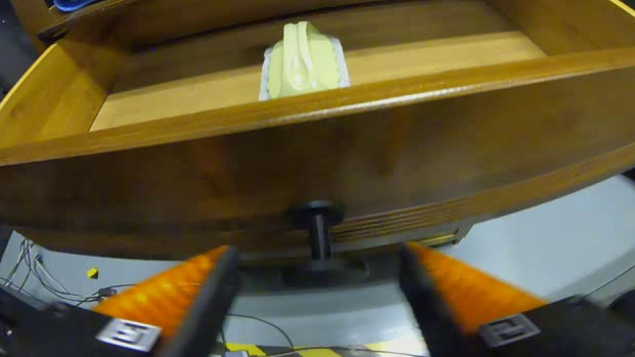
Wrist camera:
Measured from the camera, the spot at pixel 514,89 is 95 millimeters away.
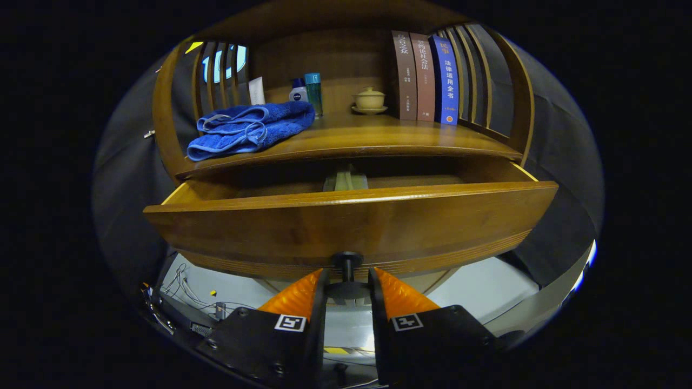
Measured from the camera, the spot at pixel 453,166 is 313 millimeters away.
